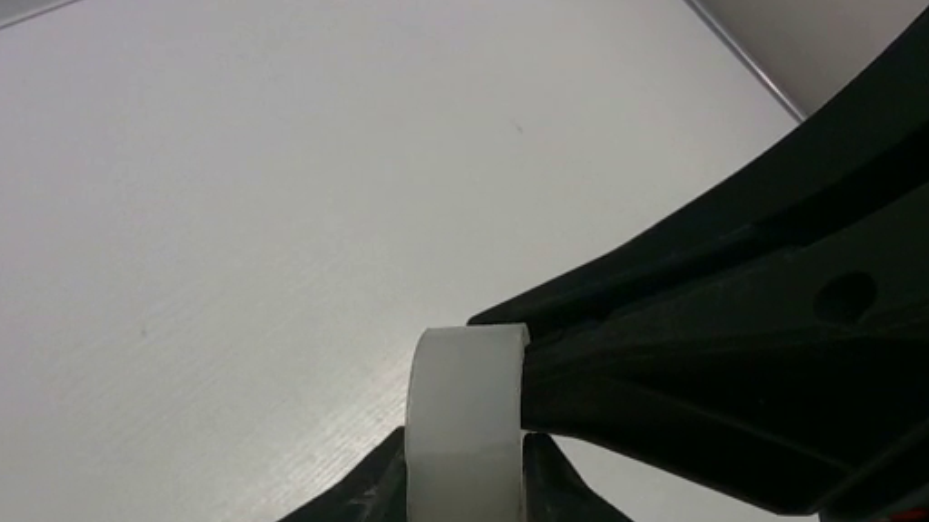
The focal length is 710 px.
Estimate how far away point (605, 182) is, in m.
0.53
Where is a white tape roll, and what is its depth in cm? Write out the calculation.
Location: (463, 421)
Edge pixels: (407, 451), (521, 453)
Size in the image = sqrt((521 - 407)**2 + (453 - 451)**2) = 114 px
Real size ~ 2.0 cm
Distance from the camera = focal length * real size / size in the image = 710 * 2.0 / 114 = 12.5 cm
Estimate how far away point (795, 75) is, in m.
0.73
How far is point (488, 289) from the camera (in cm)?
45.3
